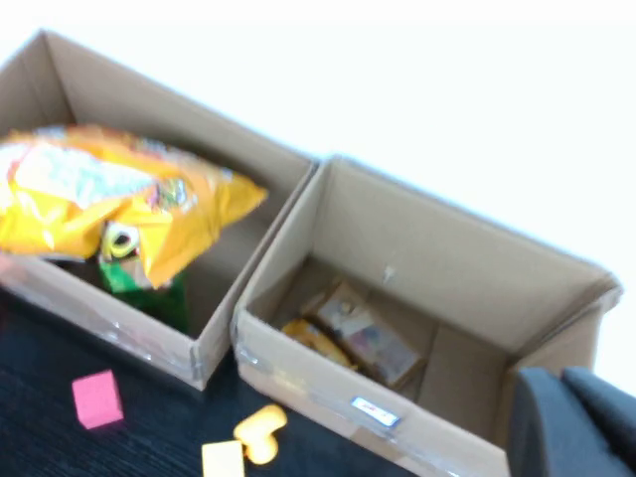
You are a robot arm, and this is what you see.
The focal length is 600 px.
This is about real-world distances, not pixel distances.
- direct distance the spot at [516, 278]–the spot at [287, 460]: 0.287 m.
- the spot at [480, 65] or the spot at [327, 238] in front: The spot at [480, 65].
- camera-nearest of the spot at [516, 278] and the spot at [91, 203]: The spot at [91, 203].
